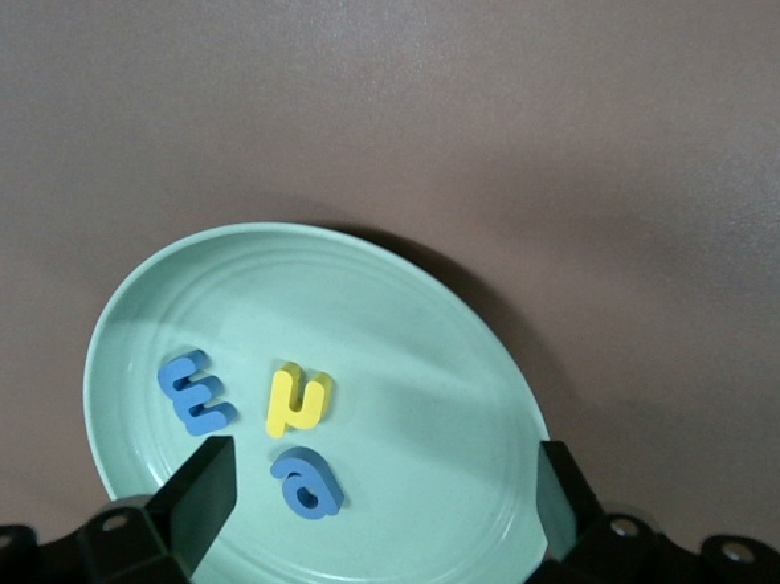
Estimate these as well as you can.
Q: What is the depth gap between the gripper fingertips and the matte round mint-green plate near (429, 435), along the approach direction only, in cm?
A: 4.7 cm
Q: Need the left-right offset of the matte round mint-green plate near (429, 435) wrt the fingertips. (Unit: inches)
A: 0.6 in right
